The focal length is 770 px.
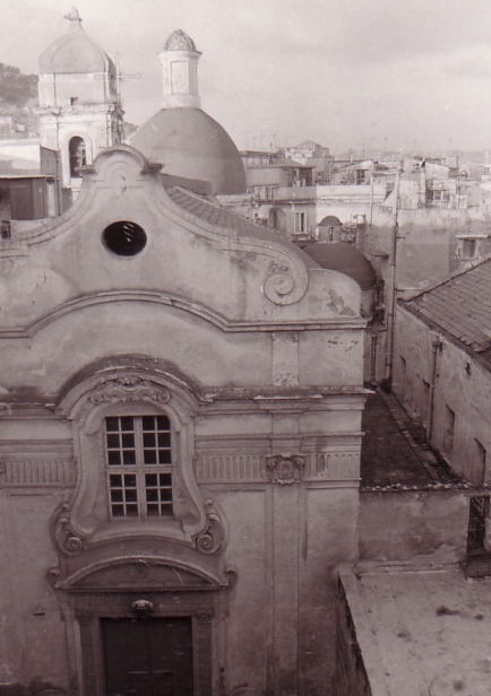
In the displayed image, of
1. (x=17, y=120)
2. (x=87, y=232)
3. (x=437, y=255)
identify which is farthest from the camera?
(x=17, y=120)

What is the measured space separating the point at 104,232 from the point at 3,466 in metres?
5.52

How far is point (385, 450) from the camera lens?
1035 inches

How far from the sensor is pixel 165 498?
17083 millimetres

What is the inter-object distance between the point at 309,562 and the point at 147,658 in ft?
14.8

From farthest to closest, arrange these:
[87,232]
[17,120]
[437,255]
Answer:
[17,120]
[437,255]
[87,232]

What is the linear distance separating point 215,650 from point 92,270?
29.7 ft

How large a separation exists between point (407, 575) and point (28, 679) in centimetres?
906

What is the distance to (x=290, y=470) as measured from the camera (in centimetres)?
1667

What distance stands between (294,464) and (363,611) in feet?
10.8

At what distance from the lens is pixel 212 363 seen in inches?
641

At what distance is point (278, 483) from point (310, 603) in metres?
3.04

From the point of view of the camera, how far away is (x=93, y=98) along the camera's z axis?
53.8 m

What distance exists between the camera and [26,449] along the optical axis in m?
16.6

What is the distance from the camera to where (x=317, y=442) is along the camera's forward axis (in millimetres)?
16651

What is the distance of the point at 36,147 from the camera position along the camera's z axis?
46418 mm

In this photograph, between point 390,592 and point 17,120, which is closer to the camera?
point 390,592

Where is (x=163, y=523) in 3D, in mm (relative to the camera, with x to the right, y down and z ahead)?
(-1821, 3900, 17057)

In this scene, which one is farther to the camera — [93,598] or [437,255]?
[437,255]

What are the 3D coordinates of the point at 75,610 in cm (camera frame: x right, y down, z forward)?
(-385, 595, 1734)

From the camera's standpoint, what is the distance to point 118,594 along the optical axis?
17.2 meters

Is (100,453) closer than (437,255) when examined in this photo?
Yes

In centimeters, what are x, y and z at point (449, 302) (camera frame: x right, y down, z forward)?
(741, -166, 2834)
